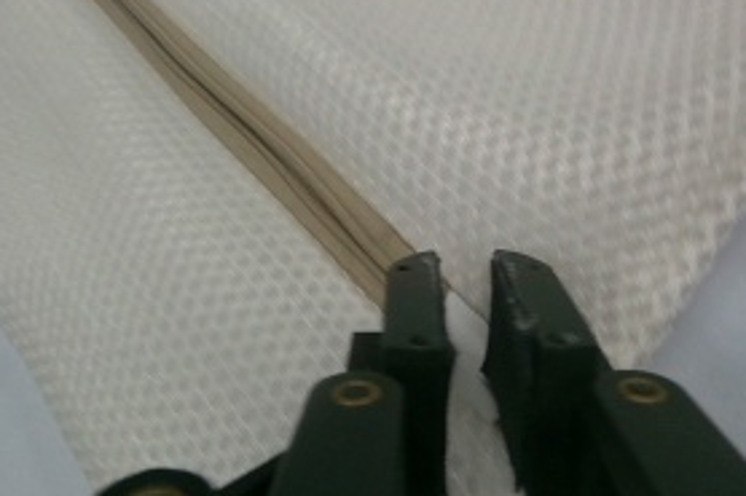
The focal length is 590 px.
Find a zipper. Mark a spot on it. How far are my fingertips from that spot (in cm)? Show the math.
Where the fingertips would meet: at (477, 317), depth ≈ 11.2 cm
Zipper: at (355, 234), depth ≈ 11.5 cm
Forward = object depth - fingertip depth = 11.5 - 11.2 = 0.3 cm
Right of the fingertips ≈ -2.4 cm
Down from the fingertips ≈ -1.6 cm
Total distance = √(forward² + right² + down²) = √(0.3² + (-2.4)² + (-1.6)²) = 2.9 cm
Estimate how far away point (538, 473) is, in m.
0.08
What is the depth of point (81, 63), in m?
0.17
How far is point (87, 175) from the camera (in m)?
0.15
